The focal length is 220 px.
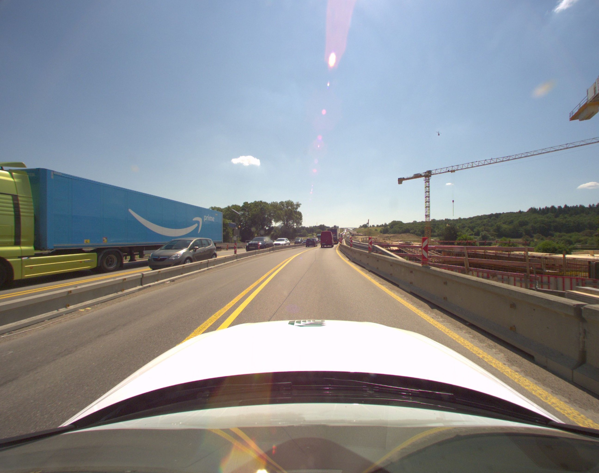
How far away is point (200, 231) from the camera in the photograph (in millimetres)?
17708

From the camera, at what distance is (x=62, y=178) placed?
8458mm

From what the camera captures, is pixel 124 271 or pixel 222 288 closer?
pixel 222 288

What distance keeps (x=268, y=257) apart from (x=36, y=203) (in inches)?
490

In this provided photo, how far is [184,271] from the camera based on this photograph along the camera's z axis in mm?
8850

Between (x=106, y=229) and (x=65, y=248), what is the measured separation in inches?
69.6

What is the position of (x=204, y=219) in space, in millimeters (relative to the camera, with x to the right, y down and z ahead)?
(-8095, -1277, 18257)

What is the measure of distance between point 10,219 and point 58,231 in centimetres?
140

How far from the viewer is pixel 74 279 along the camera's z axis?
868 centimetres

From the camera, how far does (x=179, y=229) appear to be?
599 inches

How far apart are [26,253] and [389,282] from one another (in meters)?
12.0

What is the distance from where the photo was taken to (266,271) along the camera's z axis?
10.3 m

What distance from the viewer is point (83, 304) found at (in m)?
4.94

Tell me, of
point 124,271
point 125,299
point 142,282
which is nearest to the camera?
point 125,299

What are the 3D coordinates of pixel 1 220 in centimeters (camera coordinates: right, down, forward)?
(-922, -43, 685)

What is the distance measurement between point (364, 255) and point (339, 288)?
5.27 m

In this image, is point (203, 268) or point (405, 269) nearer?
point (405, 269)

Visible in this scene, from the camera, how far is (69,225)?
28.5 ft

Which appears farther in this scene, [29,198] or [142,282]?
[29,198]

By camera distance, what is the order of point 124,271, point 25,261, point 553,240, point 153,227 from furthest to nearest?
point 553,240 → point 153,227 → point 124,271 → point 25,261

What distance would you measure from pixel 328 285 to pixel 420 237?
117 inches

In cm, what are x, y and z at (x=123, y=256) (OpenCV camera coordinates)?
(-894, 102, 1113)

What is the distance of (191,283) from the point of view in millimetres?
7704
